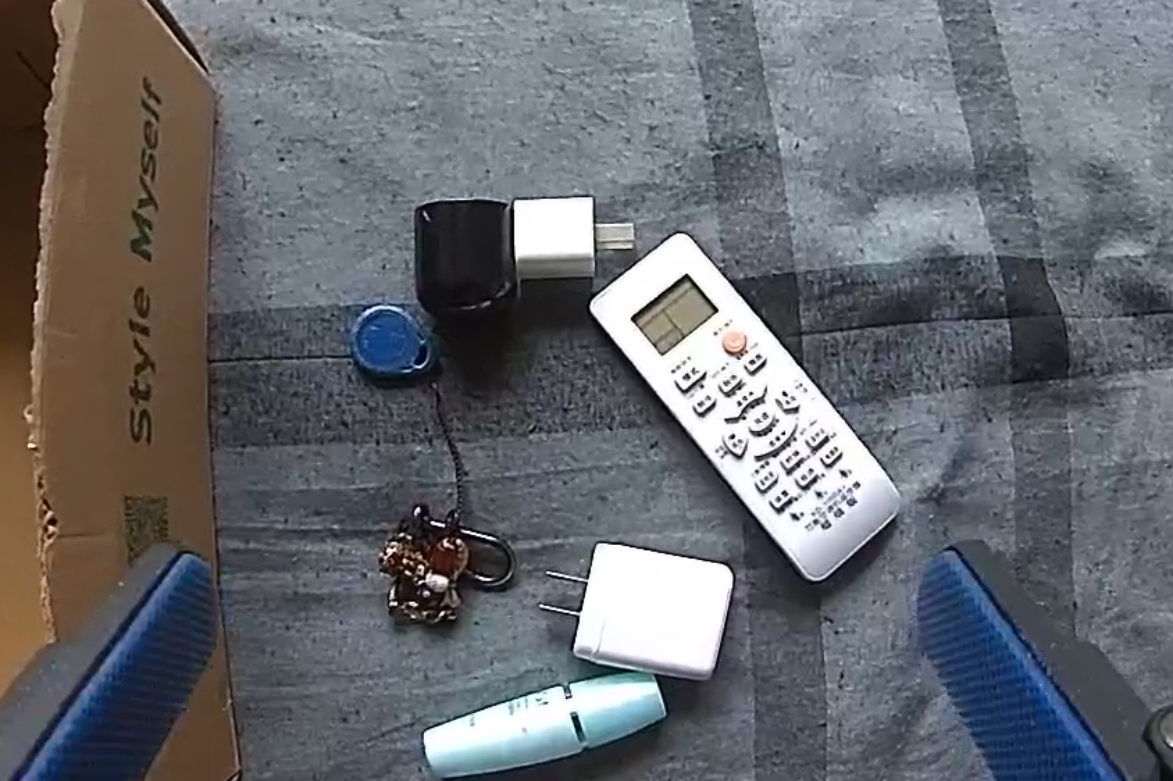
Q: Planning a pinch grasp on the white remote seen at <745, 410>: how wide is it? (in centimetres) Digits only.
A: 4.7
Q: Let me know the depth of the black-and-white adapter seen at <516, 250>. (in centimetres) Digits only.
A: 31.1
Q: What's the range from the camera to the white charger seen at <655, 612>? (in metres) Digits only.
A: 0.286
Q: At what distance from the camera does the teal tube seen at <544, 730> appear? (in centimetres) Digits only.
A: 27.5
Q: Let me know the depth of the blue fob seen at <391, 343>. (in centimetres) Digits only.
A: 31.8
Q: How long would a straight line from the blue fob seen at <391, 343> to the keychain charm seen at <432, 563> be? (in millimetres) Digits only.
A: 84
